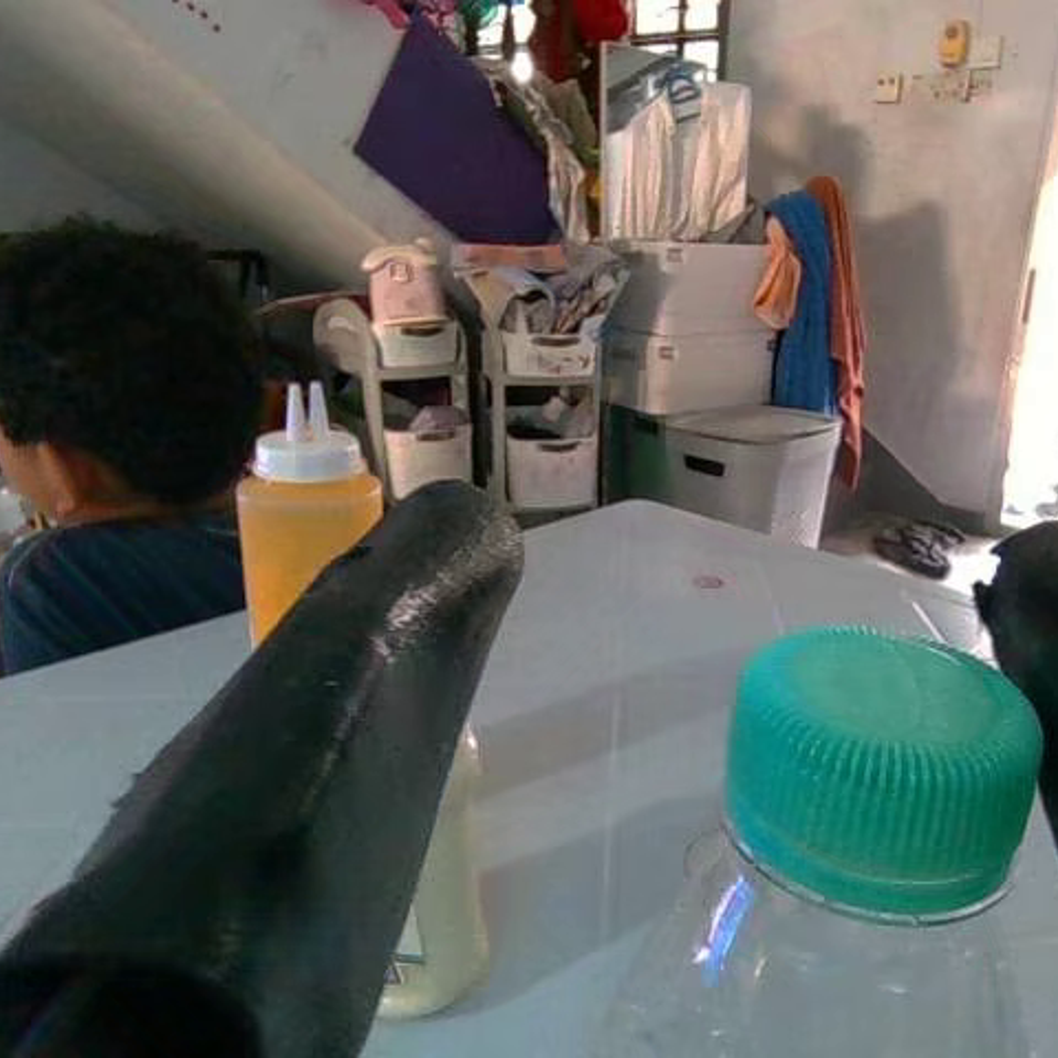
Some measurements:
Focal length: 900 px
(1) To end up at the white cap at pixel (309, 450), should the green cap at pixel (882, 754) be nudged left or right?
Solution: Left.
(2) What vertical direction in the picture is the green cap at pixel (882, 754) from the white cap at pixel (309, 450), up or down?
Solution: Down.
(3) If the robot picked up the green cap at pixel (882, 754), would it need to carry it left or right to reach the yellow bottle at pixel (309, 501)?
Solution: Left.
